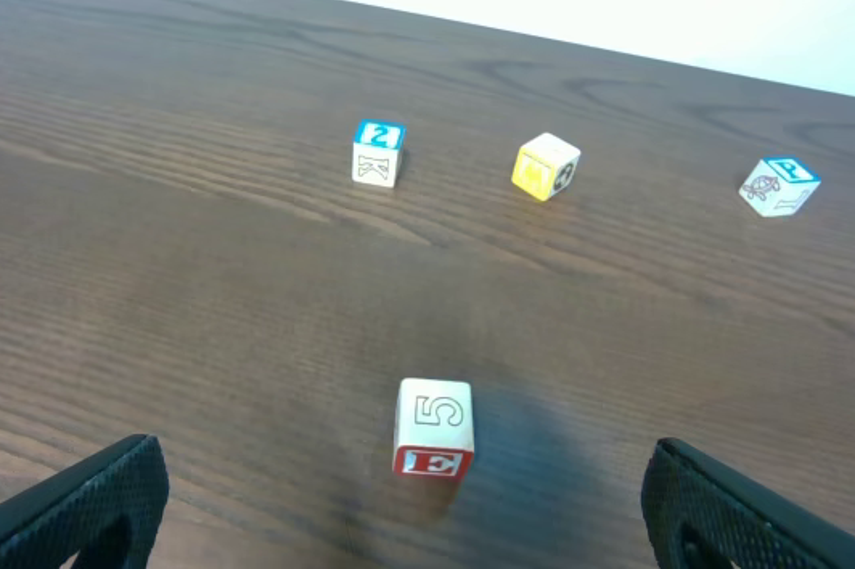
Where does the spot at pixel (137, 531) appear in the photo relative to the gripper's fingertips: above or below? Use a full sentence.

In the photo, the spot at pixel (137, 531) is below the gripper's fingertips.

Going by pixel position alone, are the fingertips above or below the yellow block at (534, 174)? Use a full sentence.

The fingertips appear below the yellow block at (534, 174) in the camera image.

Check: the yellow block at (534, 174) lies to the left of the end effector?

No.

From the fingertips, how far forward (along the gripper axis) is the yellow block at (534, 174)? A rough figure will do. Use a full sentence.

The axial distance from the jaws to the yellow block at (534, 174) is 0.28 metres.

